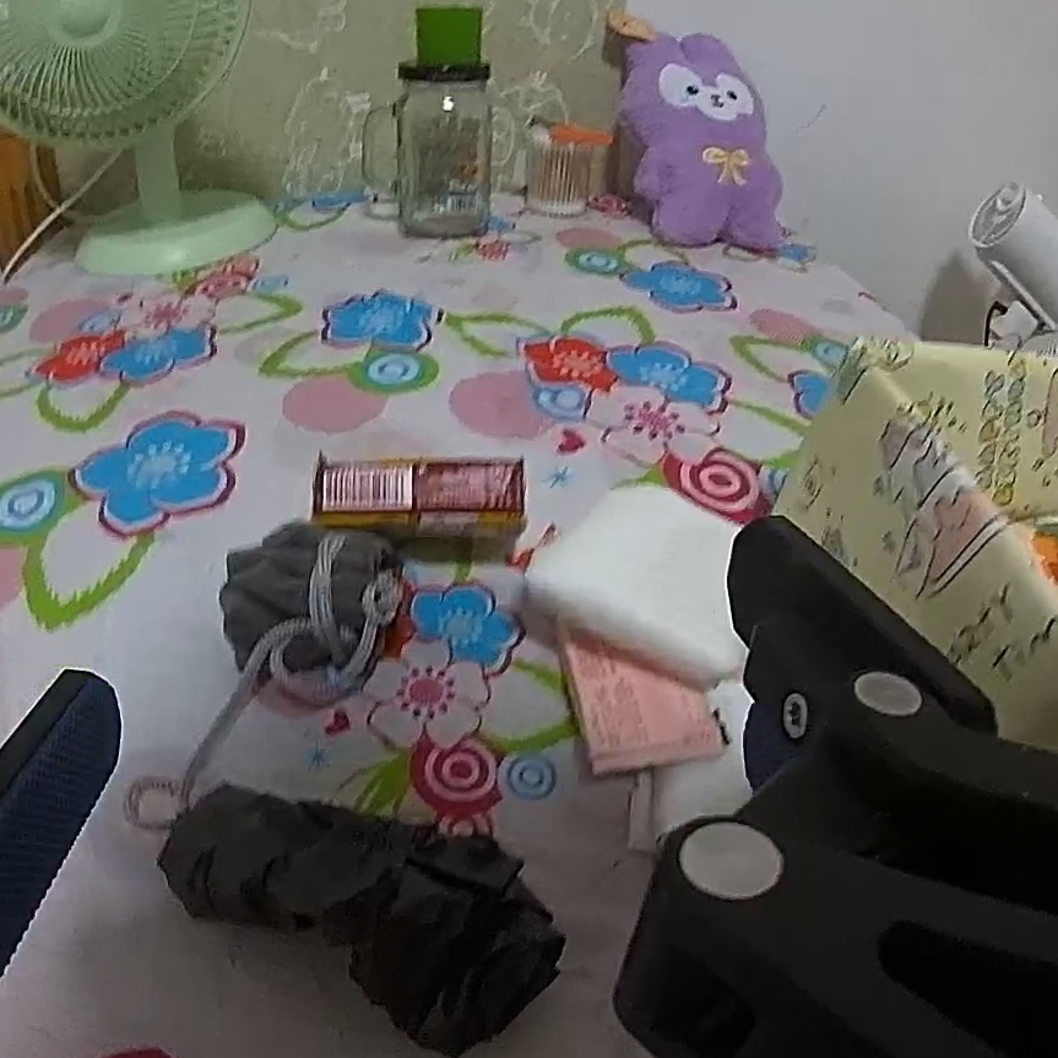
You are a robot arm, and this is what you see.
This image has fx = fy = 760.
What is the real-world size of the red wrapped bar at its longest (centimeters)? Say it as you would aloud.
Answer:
Seven centimetres.
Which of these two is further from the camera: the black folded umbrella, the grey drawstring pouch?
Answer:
The grey drawstring pouch.
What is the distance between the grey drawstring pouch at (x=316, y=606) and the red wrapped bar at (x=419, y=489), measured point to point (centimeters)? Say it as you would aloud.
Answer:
Five centimetres.
